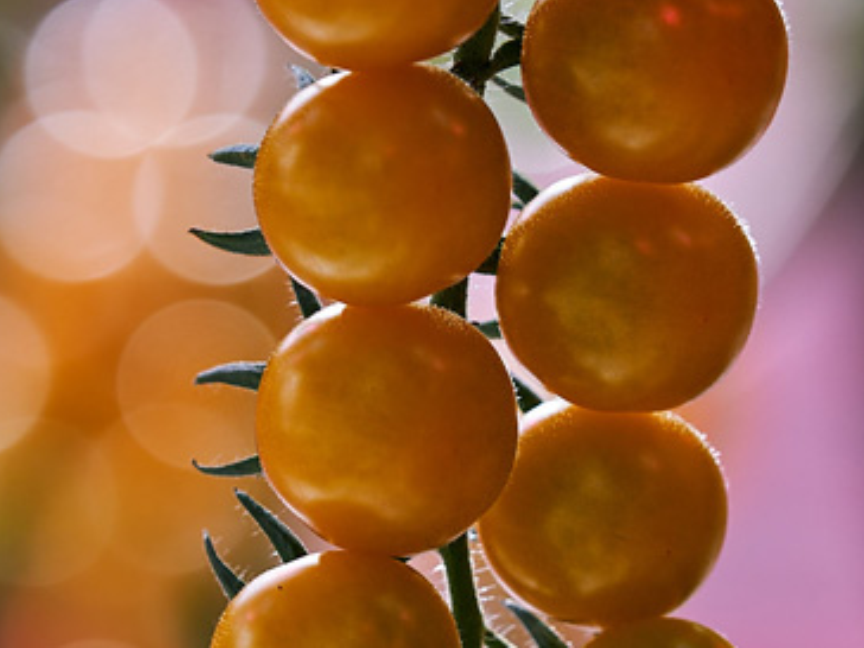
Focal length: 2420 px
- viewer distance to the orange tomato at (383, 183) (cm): 23.6
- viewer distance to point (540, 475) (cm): 25.5
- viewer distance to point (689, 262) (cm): 24.8
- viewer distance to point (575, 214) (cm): 24.9
